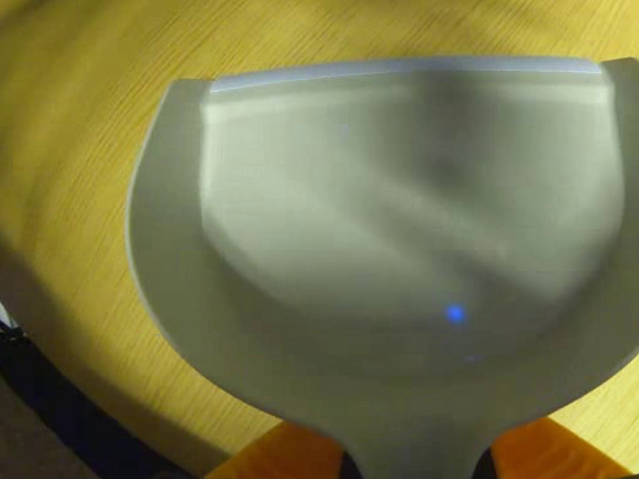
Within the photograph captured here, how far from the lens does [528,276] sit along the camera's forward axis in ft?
0.49

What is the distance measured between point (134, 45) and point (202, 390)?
0.26 meters

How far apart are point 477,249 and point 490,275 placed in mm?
13

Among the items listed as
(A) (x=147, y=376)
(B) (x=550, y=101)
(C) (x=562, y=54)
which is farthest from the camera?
(A) (x=147, y=376)

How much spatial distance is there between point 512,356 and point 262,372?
0.09 metres

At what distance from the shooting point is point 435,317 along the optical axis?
15.7 cm

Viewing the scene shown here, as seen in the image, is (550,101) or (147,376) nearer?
(550,101)

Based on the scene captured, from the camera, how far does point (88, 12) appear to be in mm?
270

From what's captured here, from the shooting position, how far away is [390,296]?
0.538ft

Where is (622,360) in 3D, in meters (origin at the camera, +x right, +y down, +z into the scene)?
(0.087, 0.044, 0.096)

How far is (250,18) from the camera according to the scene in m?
0.23

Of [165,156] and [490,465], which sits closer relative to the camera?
[490,465]

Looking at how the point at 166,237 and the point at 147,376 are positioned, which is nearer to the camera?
the point at 166,237

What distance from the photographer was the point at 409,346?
0.510 feet

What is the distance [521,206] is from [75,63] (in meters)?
0.34

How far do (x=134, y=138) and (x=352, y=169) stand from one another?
0.524 feet

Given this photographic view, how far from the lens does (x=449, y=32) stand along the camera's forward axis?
0.21 meters

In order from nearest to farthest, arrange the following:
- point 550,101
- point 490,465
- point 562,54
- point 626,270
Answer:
point 490,465 < point 626,270 < point 550,101 < point 562,54

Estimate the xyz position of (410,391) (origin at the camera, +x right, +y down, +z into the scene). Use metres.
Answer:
(0.028, 0.059, 0.132)

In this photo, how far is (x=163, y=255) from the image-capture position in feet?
0.51

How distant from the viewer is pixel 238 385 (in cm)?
12.8

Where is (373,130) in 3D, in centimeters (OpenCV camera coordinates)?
(2.2, -5.2, 16.9)

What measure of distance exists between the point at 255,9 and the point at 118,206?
16.6 cm
